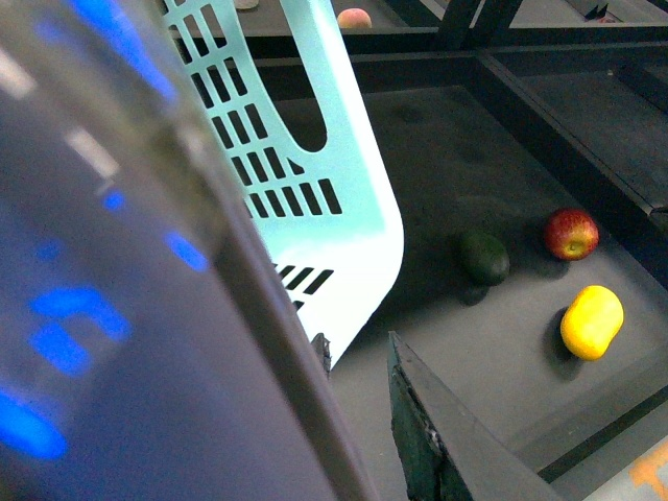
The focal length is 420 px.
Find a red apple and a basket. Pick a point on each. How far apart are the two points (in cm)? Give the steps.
Red apple: at (571, 232), depth ≈ 61.8 cm
Basket: at (324, 211), depth ≈ 24.9 cm
Difference in the image plane ≈ 36.1 cm
Depth difference = 61.8 - 24.9 = 36.9 cm
Straight-line distance = √(difference in the image plane² + depth difference²) = √(36.1² + 36.9²) = 51.6 cm
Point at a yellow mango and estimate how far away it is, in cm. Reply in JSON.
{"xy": [592, 320], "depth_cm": 53.9}
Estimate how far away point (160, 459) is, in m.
0.07
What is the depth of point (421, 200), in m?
0.67
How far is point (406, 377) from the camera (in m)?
0.08
